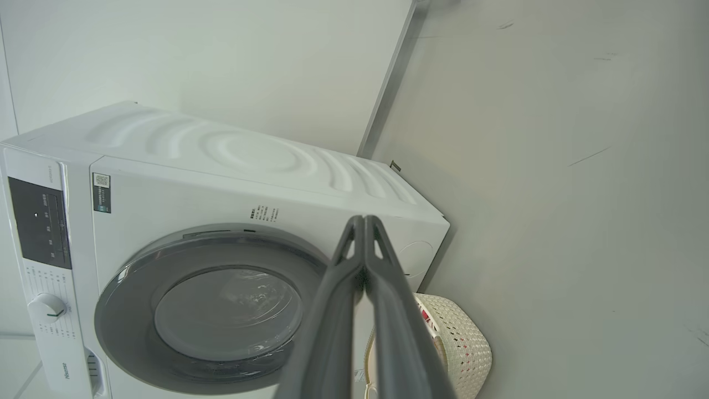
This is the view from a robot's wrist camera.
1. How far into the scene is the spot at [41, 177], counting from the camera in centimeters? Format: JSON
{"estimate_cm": 28.7}
